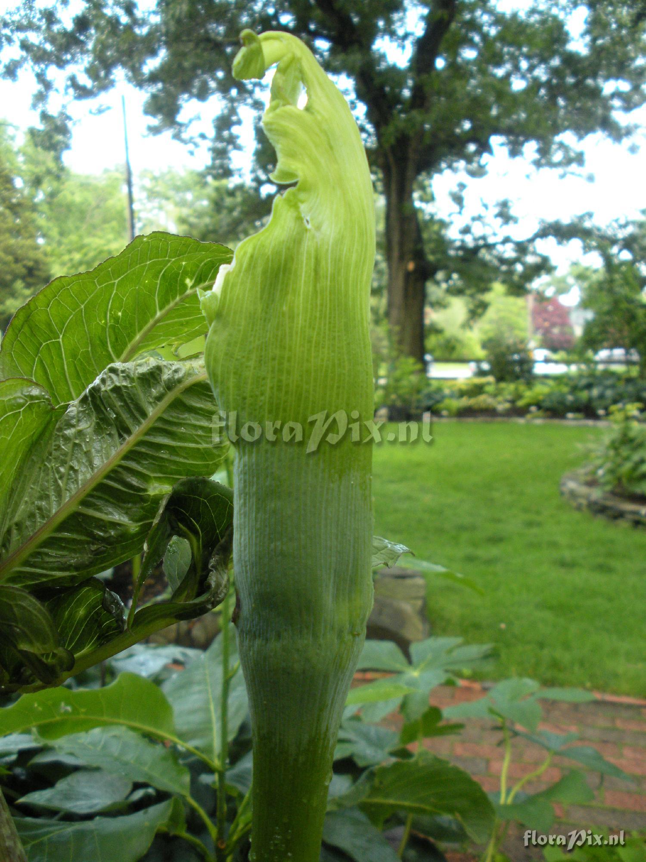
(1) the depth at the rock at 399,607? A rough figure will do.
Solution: 177cm from the camera.
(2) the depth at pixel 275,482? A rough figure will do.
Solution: 43cm from the camera.
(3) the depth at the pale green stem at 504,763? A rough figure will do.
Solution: 96cm from the camera.
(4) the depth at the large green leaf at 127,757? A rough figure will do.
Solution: 71cm from the camera.
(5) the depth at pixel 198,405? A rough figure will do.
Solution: 49cm from the camera.
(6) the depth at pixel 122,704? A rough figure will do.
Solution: 69cm from the camera.
